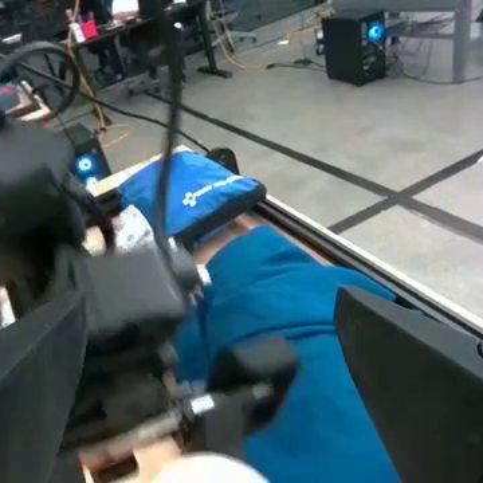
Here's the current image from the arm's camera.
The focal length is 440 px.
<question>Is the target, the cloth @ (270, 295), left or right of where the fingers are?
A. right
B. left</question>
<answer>A</answer>
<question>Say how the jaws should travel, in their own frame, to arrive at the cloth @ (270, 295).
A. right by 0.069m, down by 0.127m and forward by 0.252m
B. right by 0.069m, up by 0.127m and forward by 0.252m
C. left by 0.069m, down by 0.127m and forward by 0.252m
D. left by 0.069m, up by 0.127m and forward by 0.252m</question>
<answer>A</answer>
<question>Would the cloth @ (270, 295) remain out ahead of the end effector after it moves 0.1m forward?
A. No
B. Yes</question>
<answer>B</answer>
